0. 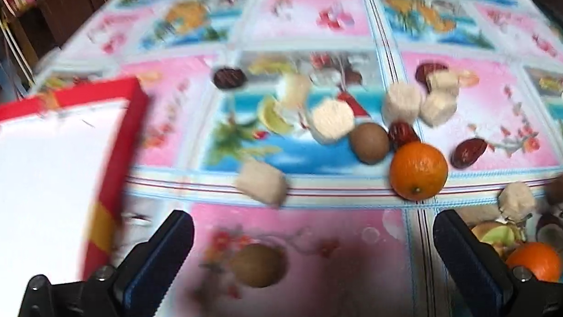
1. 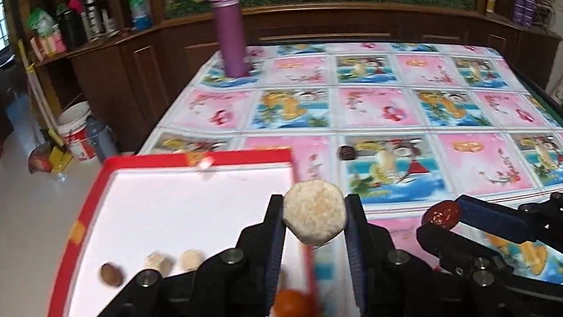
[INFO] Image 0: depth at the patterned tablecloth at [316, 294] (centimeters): 12
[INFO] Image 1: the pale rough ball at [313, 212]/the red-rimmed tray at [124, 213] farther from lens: red-rimmed tray
